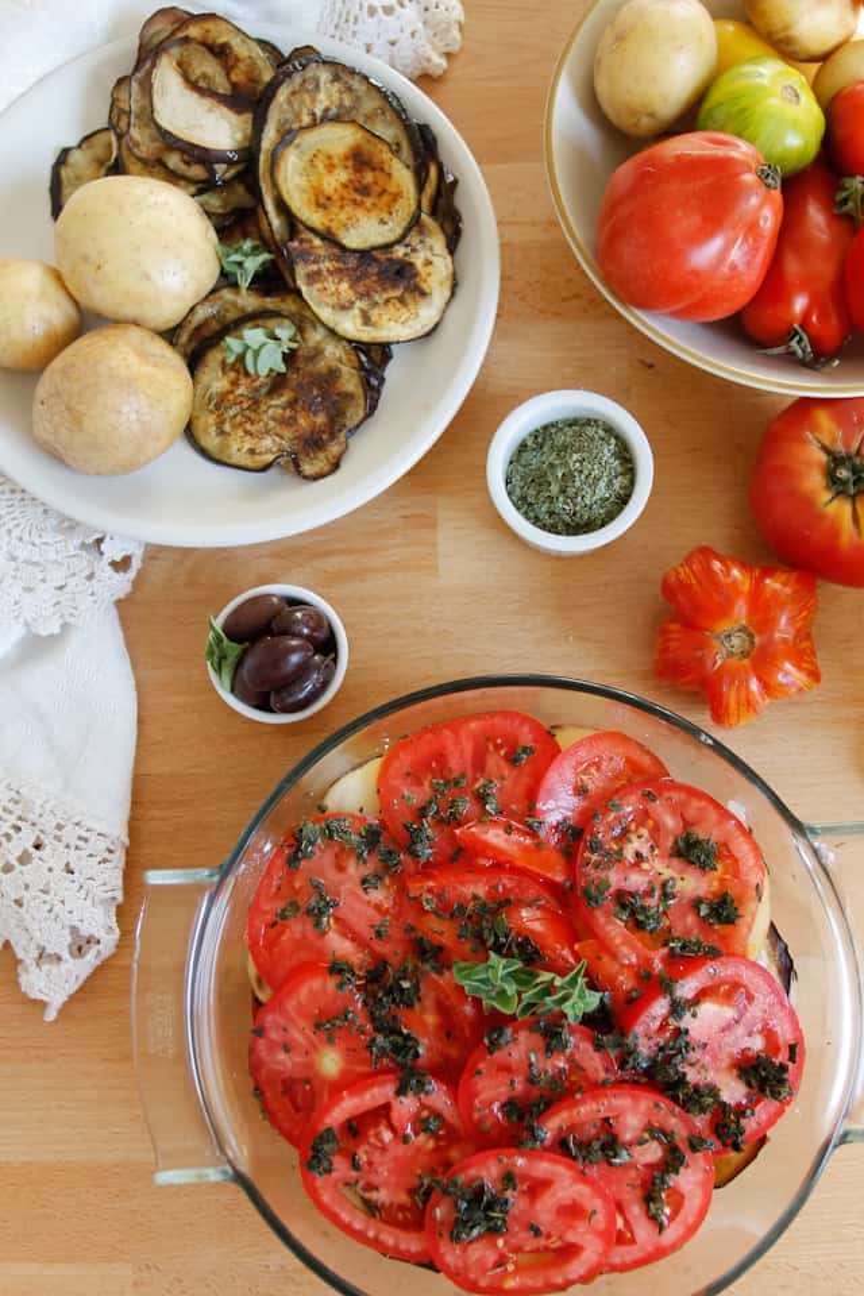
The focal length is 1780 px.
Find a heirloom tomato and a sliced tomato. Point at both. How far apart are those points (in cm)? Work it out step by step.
Heirloom tomato: at (690, 226), depth ≈ 68.6 cm
Sliced tomato: at (721, 1046), depth ≈ 67.0 cm
Gap in the image plane ≈ 31.3 cm
Depth gap = 68.6 − 67.0 = 1.6 cm
Total distance = √(gap in the image plane² + depth gap²) = √(31.3² + 1.6²) = 31.3 cm
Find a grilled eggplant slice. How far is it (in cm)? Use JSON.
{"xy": [312, 107], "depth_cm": 73.1}
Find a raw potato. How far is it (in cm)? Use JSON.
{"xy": [135, 250], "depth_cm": 70.7}
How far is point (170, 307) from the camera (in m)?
0.724
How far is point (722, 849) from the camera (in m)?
0.690
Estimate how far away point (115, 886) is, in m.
0.753
